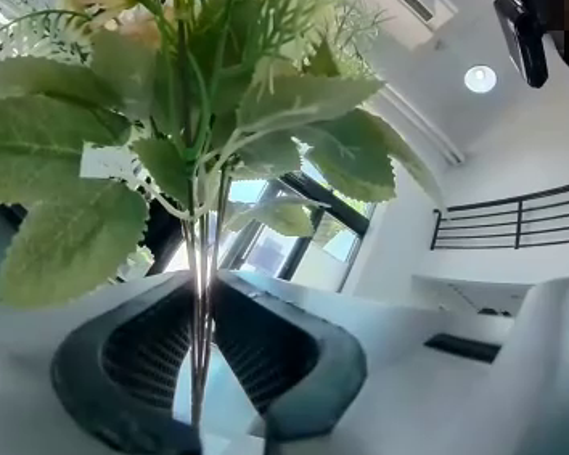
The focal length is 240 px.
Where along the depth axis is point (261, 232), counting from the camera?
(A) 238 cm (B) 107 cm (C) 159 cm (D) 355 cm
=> D
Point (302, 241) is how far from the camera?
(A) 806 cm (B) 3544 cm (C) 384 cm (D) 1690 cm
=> C
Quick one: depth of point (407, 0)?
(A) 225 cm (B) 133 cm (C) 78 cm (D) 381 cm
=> A
